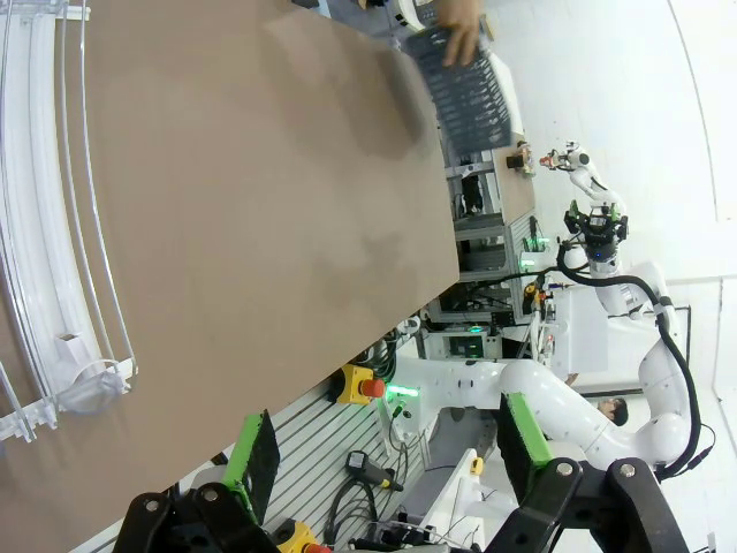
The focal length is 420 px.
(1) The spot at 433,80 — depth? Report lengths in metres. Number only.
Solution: 0.78
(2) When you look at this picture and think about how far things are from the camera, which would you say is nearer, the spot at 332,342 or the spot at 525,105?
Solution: spot at 332,342
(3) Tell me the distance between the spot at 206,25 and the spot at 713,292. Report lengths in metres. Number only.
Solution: 4.38
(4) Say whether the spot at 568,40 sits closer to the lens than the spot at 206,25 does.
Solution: no
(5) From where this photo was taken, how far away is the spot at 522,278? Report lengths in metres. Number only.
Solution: 2.54
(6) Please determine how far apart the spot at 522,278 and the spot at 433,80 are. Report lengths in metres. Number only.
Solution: 1.98
